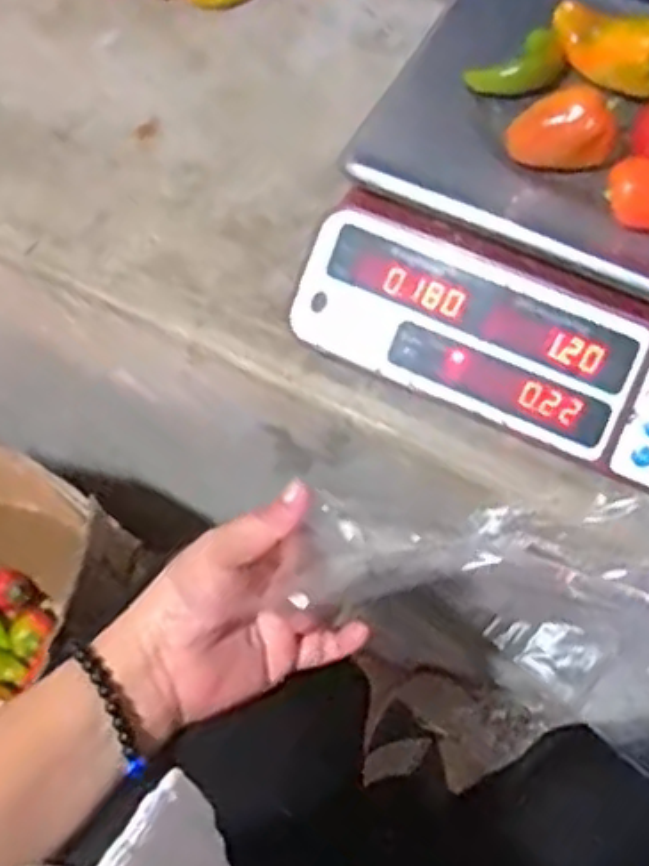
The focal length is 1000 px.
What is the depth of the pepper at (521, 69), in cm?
62.4
